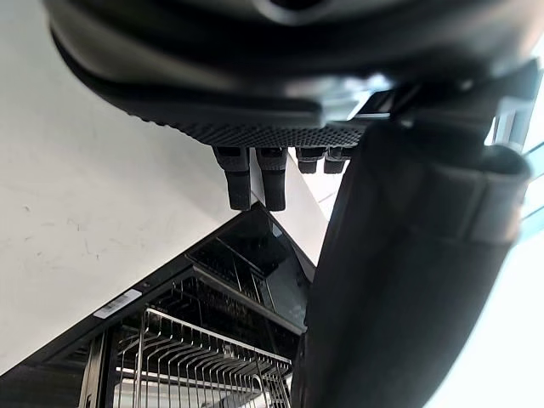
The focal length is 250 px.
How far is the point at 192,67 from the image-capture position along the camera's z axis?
0.151ft

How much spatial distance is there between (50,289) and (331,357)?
27.4 centimetres

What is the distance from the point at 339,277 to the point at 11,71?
0.625ft

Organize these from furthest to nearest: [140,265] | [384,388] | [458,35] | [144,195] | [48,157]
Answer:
1. [140,265]
2. [144,195]
3. [48,157]
4. [384,388]
5. [458,35]

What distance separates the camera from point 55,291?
0.750 ft

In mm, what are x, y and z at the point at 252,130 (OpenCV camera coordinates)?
(-8, -22, 65)

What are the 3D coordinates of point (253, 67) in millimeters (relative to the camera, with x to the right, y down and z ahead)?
(-5, -26, 45)

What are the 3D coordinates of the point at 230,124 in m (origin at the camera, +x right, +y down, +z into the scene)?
(-0.013, -0.022, 0.060)

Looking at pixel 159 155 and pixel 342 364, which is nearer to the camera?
pixel 342 364

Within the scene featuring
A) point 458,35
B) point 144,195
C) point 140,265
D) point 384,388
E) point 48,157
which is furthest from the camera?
point 140,265

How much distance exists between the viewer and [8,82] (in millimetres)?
129

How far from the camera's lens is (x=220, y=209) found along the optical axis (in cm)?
23.1

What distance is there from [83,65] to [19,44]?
0.433 feet

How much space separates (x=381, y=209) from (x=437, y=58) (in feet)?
0.088

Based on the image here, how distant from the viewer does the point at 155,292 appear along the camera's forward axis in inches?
11.06

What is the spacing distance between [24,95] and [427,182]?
199mm

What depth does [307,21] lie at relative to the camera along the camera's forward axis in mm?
39

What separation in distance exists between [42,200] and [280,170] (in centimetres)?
16.5

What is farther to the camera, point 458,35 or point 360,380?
point 360,380

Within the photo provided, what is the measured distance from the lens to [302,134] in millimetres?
68

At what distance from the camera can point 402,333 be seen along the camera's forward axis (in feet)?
0.177

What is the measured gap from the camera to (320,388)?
0.070 meters

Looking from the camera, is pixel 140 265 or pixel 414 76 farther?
pixel 140 265
